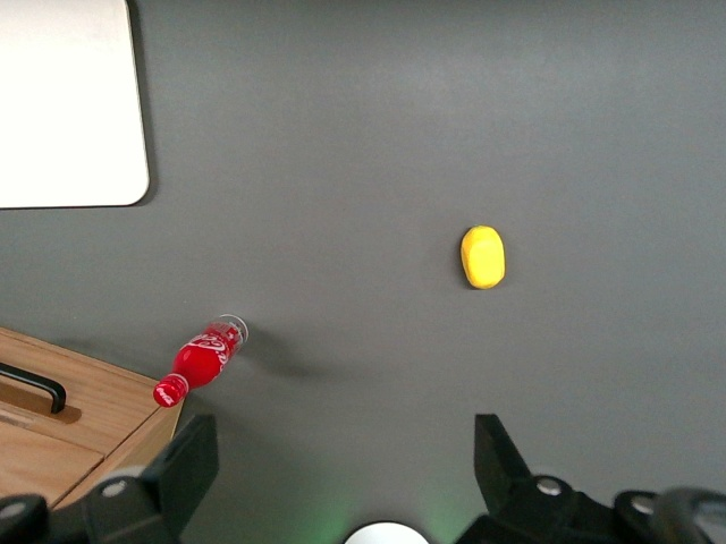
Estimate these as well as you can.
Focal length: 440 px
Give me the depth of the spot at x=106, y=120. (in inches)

21.8 in

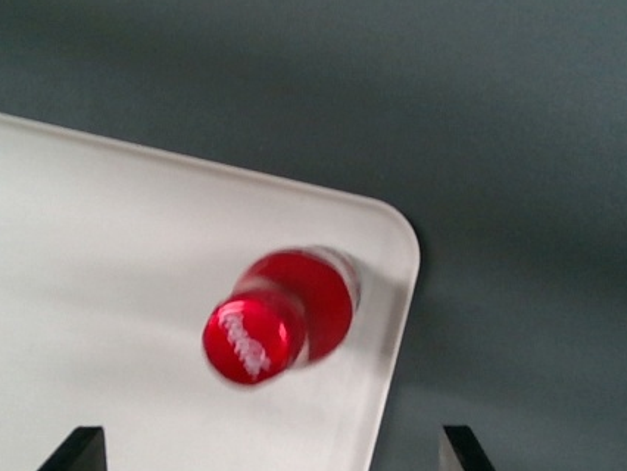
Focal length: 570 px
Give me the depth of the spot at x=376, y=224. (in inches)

13.8 in

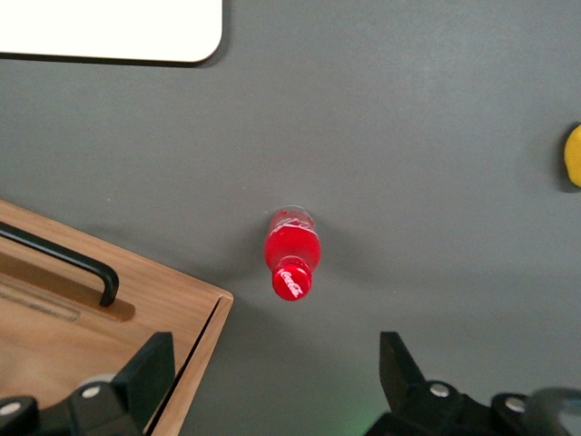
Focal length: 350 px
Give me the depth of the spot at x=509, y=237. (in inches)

17.3 in

